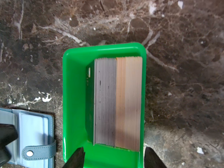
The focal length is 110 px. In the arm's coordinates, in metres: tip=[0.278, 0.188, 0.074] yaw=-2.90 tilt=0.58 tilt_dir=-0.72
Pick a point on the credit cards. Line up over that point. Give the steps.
Credit cards: pixel (117, 100)
Where the gripper would land: (118, 143)
Error right in the image ≈ -0.001 m
Error up in the image ≈ 0.041 m
Image right, in the arm's axes = (cos(yaw), sin(yaw)) = (cos(-2.90), sin(-2.90)) = (-0.971, -0.239)
Image up, in the arm's axes = (-sin(yaw), cos(yaw)) = (0.239, -0.971)
Move = error right * image right + error up * image up = -0.001 * (-0.971, -0.239) + 0.041 * (0.239, -0.971) = (0.011, -0.040) m
Target = tip + move = (0.278, 0.188) + (0.011, -0.040) = (0.289, 0.148) m
Length of the move = sqrt(0.011^2 + (-0.040)^2) = 0.041 m
Lined up to begin with (within 0.02 m)? 0.041 >= 0.02, so no
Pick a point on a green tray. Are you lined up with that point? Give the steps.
Green tray: pixel (76, 90)
Where the gripper would land: (118, 143)
Error right in the image ≈ -0.062 m
Error up in the image ≈ 0.050 m
Image right, in the arm's axes = (cos(yaw), sin(yaw)) = (cos(-2.90), sin(-2.90)) = (-0.971, -0.239)
Image up, in the arm's axes = (-sin(yaw), cos(yaw)) = (0.239, -0.971)
Move = error right * image right + error up * image up = -0.062 * (-0.971, -0.239) + 0.050 * (0.239, -0.971) = (0.072, -0.034) m
Target = tip + move = (0.278, 0.188) + (0.072, -0.034) = (0.350, 0.154) m
Length of the move = sqrt(0.072^2 + (-0.034)^2) = 0.080 m
Lined up (within 0.02 m)? 0.080 >= 0.02, so no
